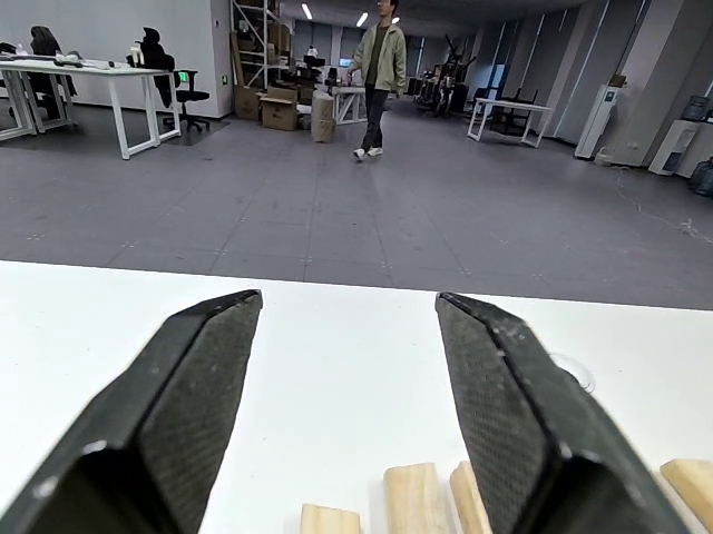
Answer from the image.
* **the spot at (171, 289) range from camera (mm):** 406
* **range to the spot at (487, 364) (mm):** 68
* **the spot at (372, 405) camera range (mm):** 302
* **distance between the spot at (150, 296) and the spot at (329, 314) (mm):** 207
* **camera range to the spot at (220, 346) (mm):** 74
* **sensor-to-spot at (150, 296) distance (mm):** 392
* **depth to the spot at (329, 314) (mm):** 401
